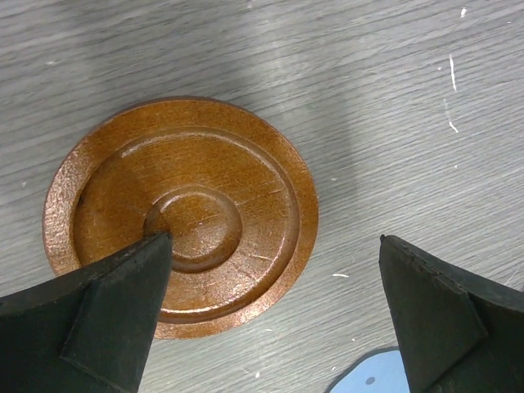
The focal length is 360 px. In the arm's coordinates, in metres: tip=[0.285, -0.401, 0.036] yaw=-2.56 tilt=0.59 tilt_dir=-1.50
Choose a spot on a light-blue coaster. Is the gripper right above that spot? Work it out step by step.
Light-blue coaster: at (377, 374)
Going straight down, the gripper lands at: (269, 234)
Offset right in the image: about 0.077 m
Offset up in the image: about -0.122 m
Image right, in the arm's axes = (cos(yaw), sin(yaw)) = (cos(-2.56), sin(-2.56)) = (-0.836, -0.549)
Image up, in the arm's axes = (-sin(yaw), cos(yaw)) = (0.549, -0.836)
Move = offset right * image right + offset up * image up = 0.077 * (-0.836, -0.549) + (-0.122) * (0.549, -0.836) = (-0.131, 0.060) m
Goal = tip + move = (0.285, -0.401) + (-0.131, 0.060) = (0.154, -0.341) m
Length of the move = sqrt((-0.131)^2 + 0.060^2) = 0.144 m
Lined up (within 0.02 m)? 0.144 >= 0.02, so no
